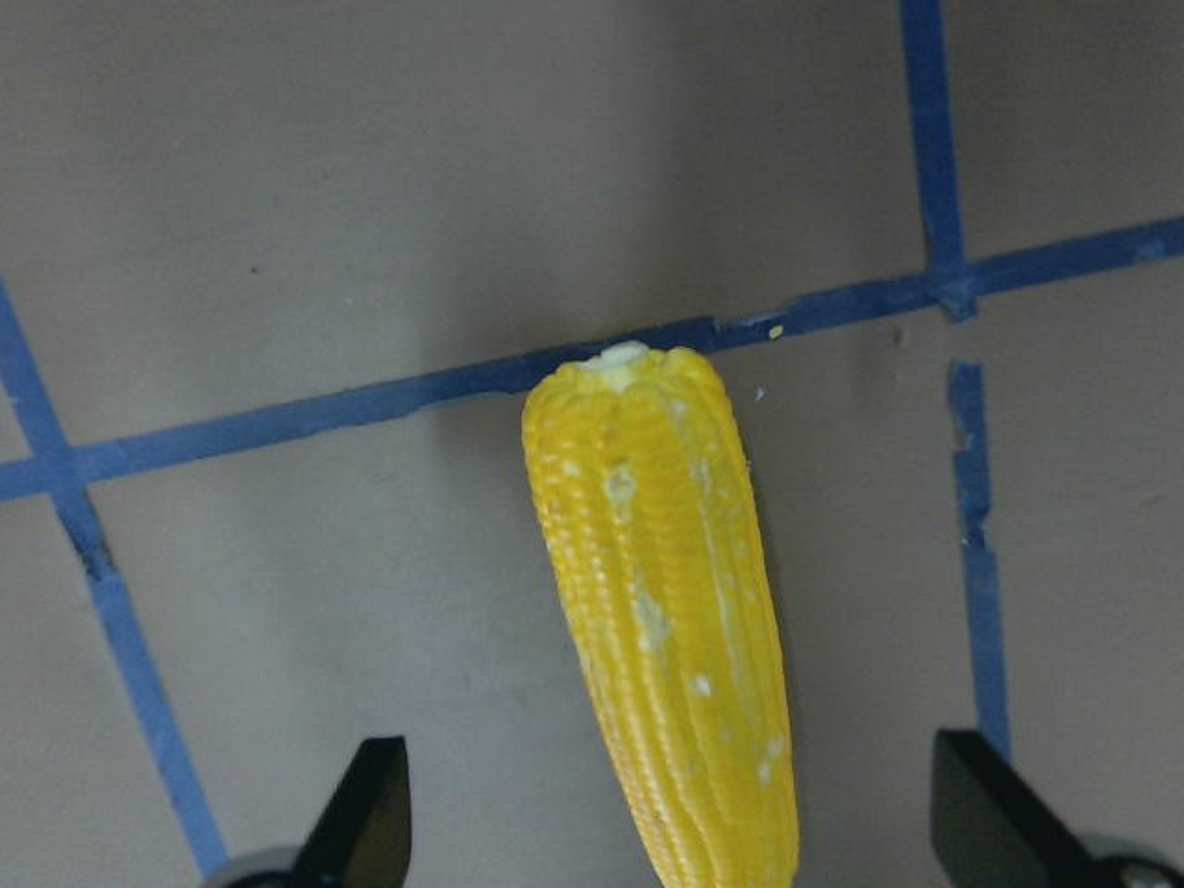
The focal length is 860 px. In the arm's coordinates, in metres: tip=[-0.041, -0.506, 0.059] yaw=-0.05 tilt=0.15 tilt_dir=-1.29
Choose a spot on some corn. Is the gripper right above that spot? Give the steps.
Corn: at (631, 439)
Spot straight below the gripper: (644, 656)
Gap right in the image ≈ -0.002 m
Gap up in the image ≈ 0.052 m
Image right, in the arm's axes = (cos(yaw), sin(yaw)) = (cos(-0.05), sin(-0.05)) = (0.999, -0.050)
Image up, in the arm's axes = (-sin(yaw), cos(yaw)) = (0.050, 0.999)
Move = gap right * image right + gap up * image up = -0.002 * (0.999, -0.050) + 0.052 * (0.050, 0.999) = (0.001, 0.052) m
Goal = tip + move = (-0.041, -0.506) + (0.001, 0.052) = (-0.040, -0.454) m
Distance to move = sqrt(0.001^2 + 0.052^2) = 0.052 m
Lined up (within 0.02 m)? 0.052 >= 0.02, so no
